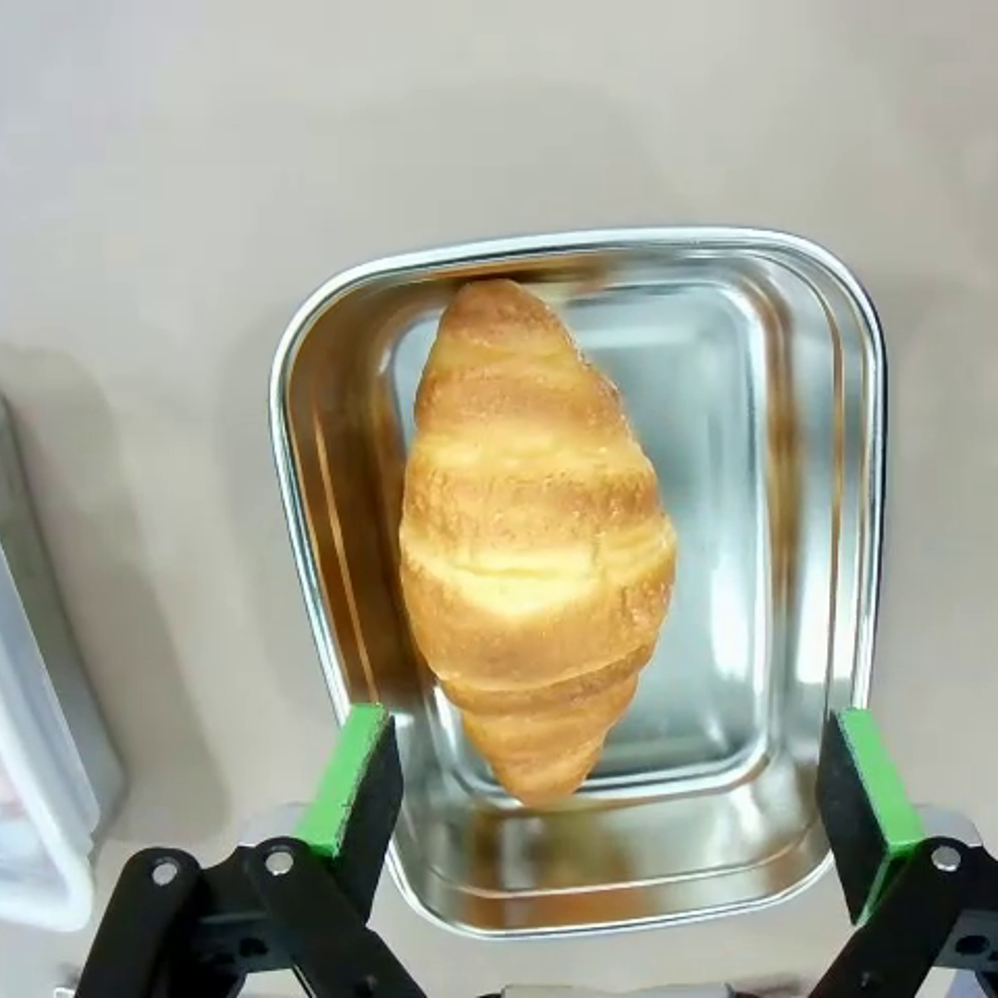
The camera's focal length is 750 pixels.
**Name the smaller of the two real objects: the tray at 737,337 or the bread.
A) the tray
B) the bread**
B

**With respect to the bread, is the tray at 737,337 on the right or the left as seen in the photo?
A) left
B) right**
B

**To get to the bread, what vertical direction in the photo does the tray at 737,337 need to move in?
A) down
B) up**
A

